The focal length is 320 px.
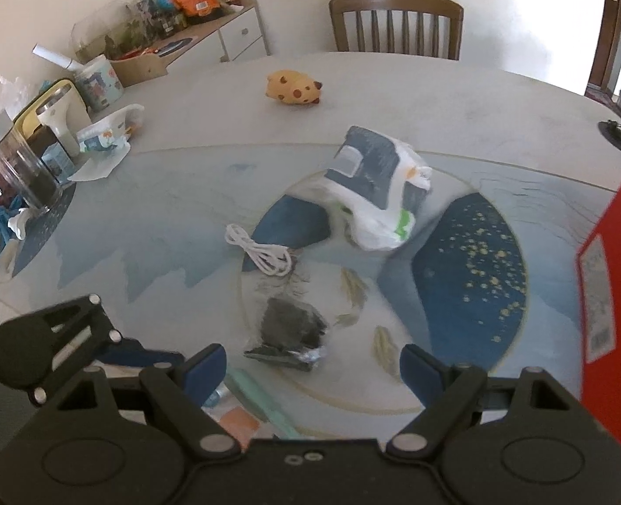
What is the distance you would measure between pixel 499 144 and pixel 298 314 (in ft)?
1.018

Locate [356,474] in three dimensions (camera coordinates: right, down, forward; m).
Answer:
(0.008, 0.037, 0.045)

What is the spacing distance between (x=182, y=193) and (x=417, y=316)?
11.26 inches

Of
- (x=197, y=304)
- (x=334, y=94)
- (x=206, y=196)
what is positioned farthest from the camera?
(x=334, y=94)

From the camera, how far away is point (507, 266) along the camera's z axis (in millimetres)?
240

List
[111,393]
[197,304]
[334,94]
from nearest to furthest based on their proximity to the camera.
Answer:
[111,393] < [197,304] < [334,94]

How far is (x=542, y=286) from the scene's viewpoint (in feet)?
0.733

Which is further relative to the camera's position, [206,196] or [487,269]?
[206,196]

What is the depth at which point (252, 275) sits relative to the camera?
27.5cm

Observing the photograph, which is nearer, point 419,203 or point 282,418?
point 282,418

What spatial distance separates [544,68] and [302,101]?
1.106 metres

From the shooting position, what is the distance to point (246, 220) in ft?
1.031

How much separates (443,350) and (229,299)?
173mm

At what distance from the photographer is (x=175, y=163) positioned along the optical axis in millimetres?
400

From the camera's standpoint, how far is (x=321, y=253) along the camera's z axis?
0.277m

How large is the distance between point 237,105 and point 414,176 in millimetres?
317

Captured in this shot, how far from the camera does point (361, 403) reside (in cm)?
20.1

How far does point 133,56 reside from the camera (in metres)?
0.724

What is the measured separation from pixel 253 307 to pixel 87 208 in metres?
0.329

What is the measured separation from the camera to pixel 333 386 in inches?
8.32

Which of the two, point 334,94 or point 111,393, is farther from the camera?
point 334,94

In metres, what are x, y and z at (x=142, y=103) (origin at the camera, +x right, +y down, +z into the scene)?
(-0.353, -0.320, 0.573)

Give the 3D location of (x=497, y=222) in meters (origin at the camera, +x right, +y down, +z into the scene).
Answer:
(0.172, -0.030, 0.266)
